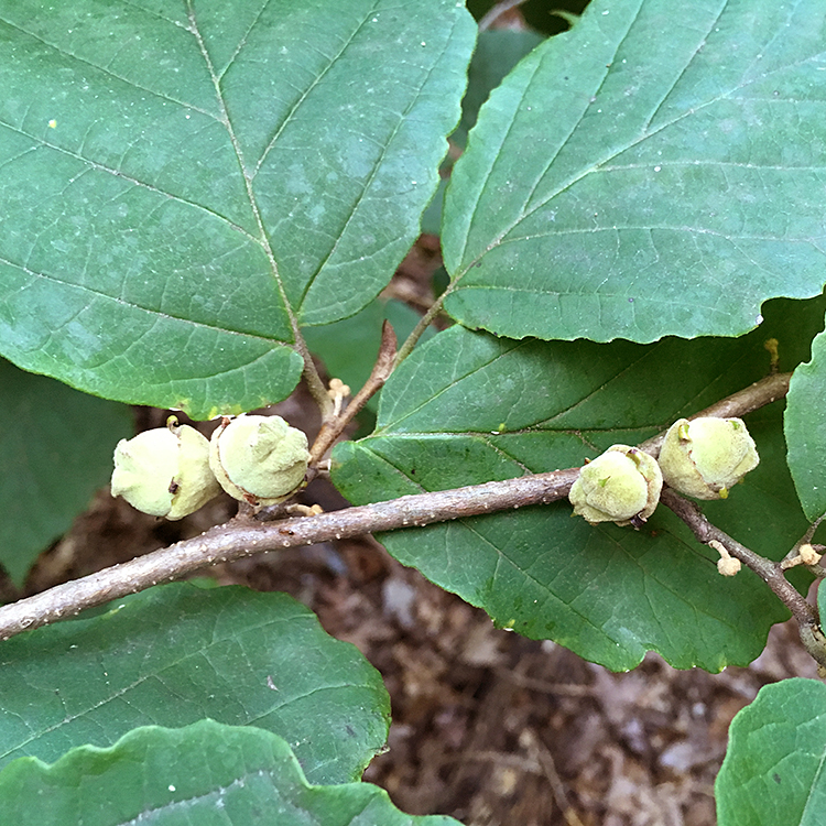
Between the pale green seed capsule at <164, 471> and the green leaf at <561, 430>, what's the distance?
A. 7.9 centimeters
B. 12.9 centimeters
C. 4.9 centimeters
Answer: C.
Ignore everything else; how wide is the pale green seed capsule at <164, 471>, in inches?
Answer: 0.4 inches
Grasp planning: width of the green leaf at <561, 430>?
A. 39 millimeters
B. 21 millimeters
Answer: A.
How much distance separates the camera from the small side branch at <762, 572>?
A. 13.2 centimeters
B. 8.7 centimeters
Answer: A.
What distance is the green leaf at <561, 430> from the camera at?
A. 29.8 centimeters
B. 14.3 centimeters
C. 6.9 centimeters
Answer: B.
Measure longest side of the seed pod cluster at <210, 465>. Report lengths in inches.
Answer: 0.9 inches
